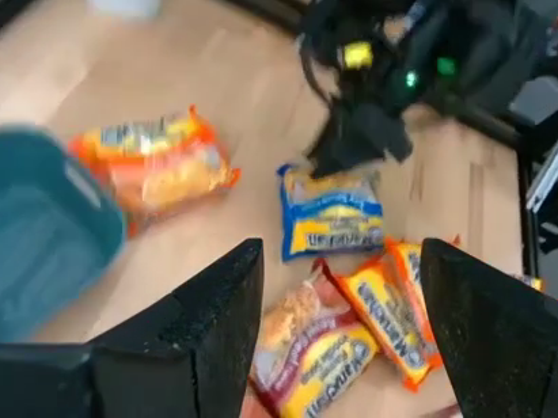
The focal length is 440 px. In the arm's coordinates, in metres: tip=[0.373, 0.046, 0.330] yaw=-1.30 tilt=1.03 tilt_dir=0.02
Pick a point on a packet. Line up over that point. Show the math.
Packet: pixel (330, 213)
Going straight down, the gripper lands: below the picture
Gap right in the picture ~ 0.141 m
Gap up in the picture ~ 0.208 m
Picture right, in the arm's axes = (cos(yaw), sin(yaw)) = (cos(-1.30), sin(-1.30)) = (0.267, -0.964)
Picture up, in the arm's axes = (-sin(yaw), cos(yaw)) = (0.964, 0.267)
Move = gap right * picture right + gap up * picture up = 0.141 * (0.267, -0.964) + 0.208 * (0.964, 0.267) = (0.238, -0.080) m
Goal = tip + move = (0.373, 0.046) + (0.238, -0.080) = (0.611, -0.034) m
Distance to move = sqrt(0.238**2 + (-0.080)**2) = 0.251 m
Lined up before moving (within 0.02 m)? 0.251 >= 0.02, so no
